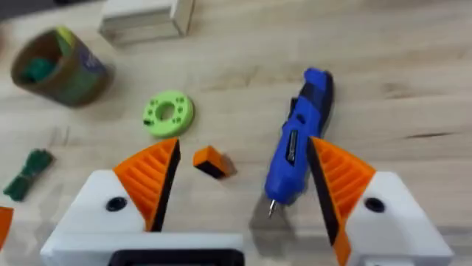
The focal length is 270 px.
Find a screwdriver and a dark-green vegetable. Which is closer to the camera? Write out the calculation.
Screwdriver: at (299, 144), depth ≈ 34.8 cm
Dark-green vegetable: at (28, 171), depth ≈ 48.9 cm
Compare the depths: 34.8 < 48.9
Closer to the camera: screwdriver
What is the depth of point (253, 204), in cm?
37.7
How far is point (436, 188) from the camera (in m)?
0.324
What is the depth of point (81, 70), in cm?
49.2
